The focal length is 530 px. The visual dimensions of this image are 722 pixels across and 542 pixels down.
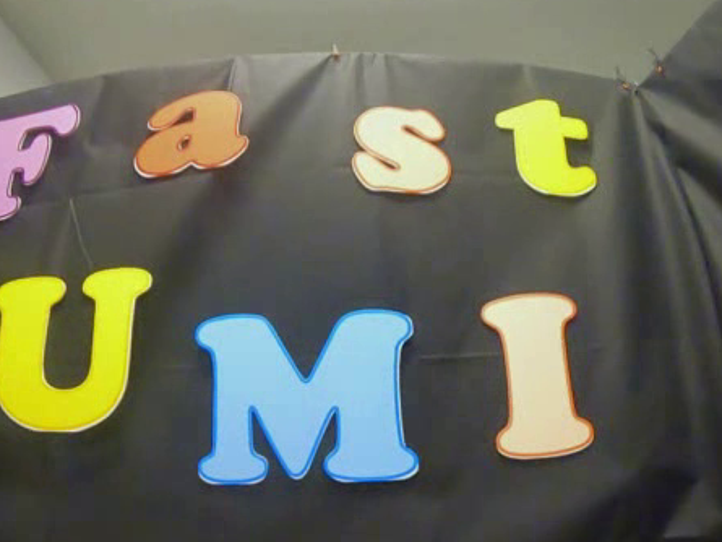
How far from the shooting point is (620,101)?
1055 millimetres

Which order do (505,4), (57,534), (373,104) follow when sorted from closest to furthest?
(57,534) → (373,104) → (505,4)

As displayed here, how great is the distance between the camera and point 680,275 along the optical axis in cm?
83.1

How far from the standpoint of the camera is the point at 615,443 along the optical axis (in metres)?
0.742

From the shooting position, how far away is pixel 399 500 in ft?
2.373

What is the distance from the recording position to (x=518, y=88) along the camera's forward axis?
1078 mm

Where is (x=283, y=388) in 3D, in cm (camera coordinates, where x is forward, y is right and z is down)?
(79.2, -12.3, 20.6)

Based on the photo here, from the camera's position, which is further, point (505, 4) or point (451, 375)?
point (505, 4)

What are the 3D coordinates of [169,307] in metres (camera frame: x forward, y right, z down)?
(0.848, -0.325, 0.060)

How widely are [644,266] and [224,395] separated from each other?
78.7 centimetres

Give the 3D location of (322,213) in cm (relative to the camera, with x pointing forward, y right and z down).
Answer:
(91.9, -6.7, -11.7)

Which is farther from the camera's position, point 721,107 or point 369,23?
point 369,23

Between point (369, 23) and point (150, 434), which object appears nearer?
point (150, 434)

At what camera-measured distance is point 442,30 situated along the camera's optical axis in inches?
88.06

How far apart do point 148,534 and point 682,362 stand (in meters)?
0.970

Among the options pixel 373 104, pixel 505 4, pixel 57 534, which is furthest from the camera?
pixel 505 4

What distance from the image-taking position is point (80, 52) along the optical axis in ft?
7.356

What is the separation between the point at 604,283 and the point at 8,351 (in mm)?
1087

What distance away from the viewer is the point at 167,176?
95.9 cm

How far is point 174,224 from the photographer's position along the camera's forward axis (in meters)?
0.911

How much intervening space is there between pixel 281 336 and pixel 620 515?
2.159 feet

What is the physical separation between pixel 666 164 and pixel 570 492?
2.492ft

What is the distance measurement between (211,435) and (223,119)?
2.313ft
